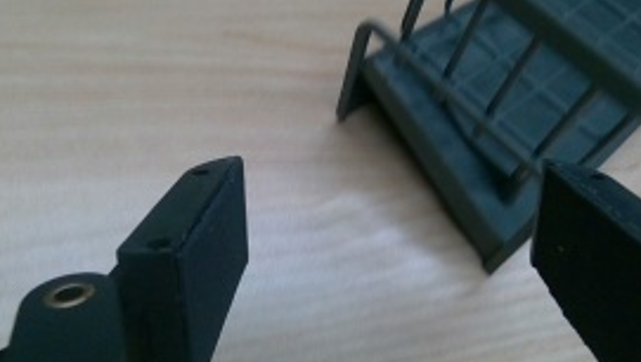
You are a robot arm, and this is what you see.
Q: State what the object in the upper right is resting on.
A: The dark rack is resting on a light wood-grain surface.
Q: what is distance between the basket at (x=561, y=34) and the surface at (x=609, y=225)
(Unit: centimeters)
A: 7.1 centimetres
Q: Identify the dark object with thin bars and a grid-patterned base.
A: It looks like a small dish rack or basket.
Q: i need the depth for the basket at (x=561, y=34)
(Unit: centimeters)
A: Somewhere near 12.9 centimetres.
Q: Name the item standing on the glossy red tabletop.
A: The surface is pale wood-grain, not red; a dark rack is on it.
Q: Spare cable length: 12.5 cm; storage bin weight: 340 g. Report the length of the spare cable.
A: 12.5 cm
